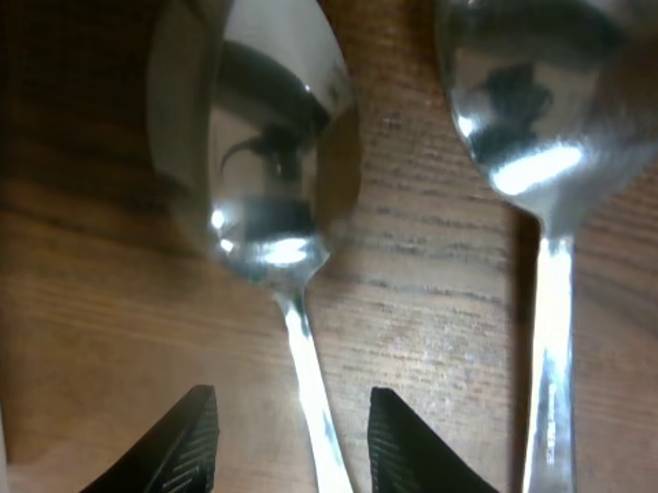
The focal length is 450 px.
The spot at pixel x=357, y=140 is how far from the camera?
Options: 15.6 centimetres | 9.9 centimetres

9.9 centimetres

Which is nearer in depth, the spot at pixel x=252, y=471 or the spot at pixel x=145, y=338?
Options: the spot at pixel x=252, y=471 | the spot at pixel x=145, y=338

the spot at pixel x=145, y=338

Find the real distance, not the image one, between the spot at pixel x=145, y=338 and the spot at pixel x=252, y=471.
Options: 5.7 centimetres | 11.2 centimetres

5.7 centimetres

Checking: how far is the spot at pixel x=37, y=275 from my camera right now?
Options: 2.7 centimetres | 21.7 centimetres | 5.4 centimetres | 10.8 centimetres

10.8 centimetres

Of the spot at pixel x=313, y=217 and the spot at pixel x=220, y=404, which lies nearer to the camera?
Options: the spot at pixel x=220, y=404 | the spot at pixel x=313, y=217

the spot at pixel x=313, y=217

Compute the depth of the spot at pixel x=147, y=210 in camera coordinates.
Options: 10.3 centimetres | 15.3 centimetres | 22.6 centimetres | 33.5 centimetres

10.3 centimetres

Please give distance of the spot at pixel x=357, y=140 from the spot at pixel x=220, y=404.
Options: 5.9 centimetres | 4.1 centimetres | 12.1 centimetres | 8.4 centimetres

8.4 centimetres

